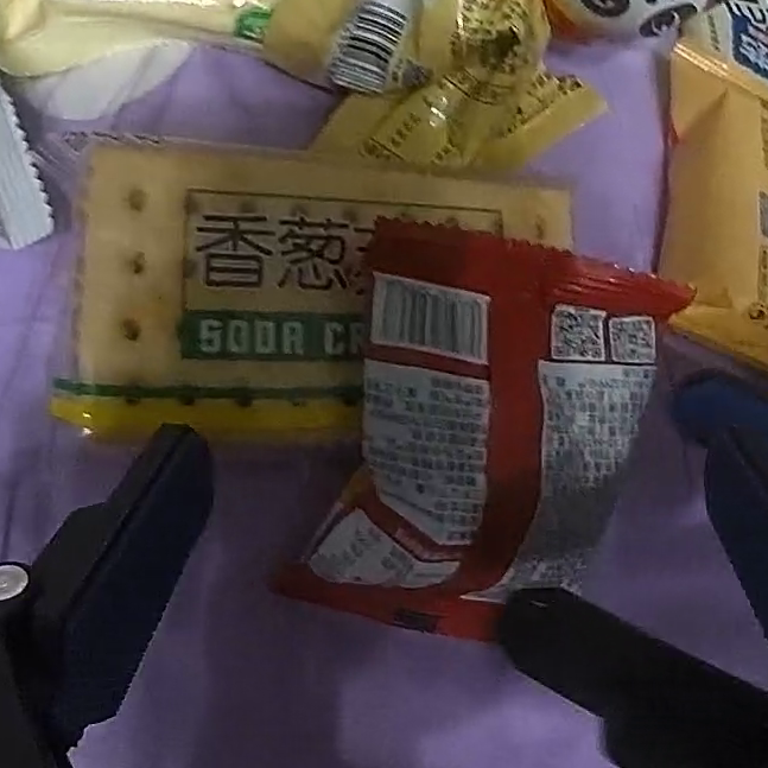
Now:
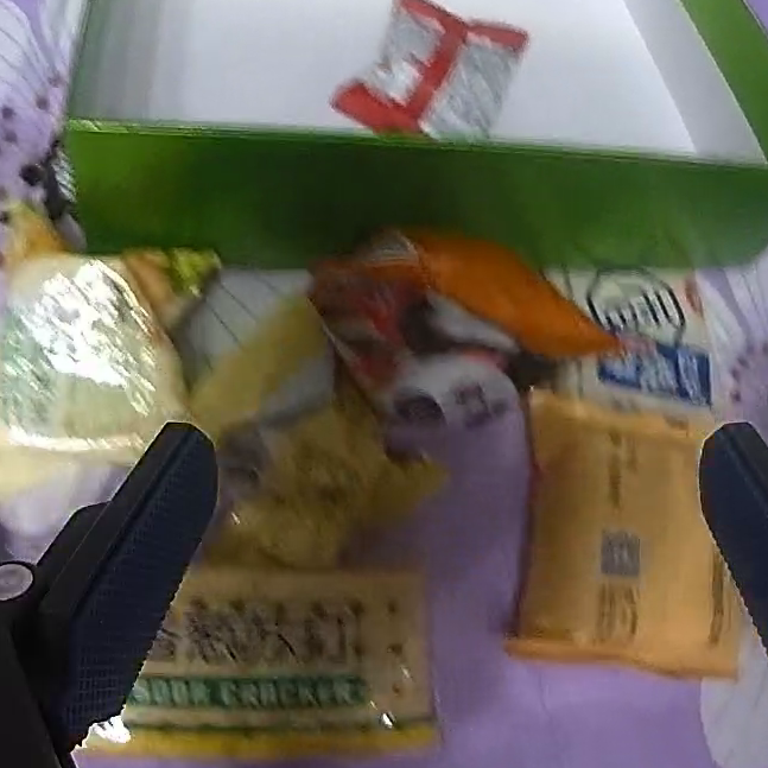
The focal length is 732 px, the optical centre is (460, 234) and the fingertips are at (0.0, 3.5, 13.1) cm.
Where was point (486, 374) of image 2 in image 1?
out of view
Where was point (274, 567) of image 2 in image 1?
[397, 165]
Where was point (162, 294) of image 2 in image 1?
out of view
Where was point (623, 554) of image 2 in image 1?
out of view
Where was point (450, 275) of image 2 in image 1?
out of view
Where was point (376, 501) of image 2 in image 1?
[525, 111]
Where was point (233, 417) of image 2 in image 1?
out of view
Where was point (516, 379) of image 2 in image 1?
out of view
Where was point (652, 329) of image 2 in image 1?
out of view
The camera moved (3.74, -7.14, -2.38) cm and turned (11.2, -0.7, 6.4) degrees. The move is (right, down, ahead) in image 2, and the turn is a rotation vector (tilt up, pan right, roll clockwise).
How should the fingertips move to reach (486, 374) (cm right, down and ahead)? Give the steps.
Match in image 1: out of view, so can't triangulate
Depth by eye ≈ 17.7 cm
Right of the camera = (x - centre x) · depth / focal length = (486 - 460) · 17.7 / 732 = 0.6 cm
Down from the camera = (y - centre y) · depth / focal length = (374 - 234) · 17.7 / 732 = 3.4 cm
From the fingertips = (right, down, depth) - fingertips = (0.6, 3.4, 17.7) - (0.0, 3.5, 13.1) = (0.6, -0.1, 4.6) cm
Between the fingers? no
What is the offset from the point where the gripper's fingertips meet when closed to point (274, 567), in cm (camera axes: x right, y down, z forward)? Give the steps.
Match in image 1: (397, 165)
Lens distortion: too large to triangulate
Depth by eye ≈ 17.3 cm
Right of the camera ≈ -4.9 cm
Down from the camera ≈ 8.7 cm
From the fingertips = (right, down, depth) - fingertips = (-4.9, 8.7, 17.3) - (0.0, 3.5, 13.1) = (-4.9, 5.2, 4.2) cm
Between the fingers? no
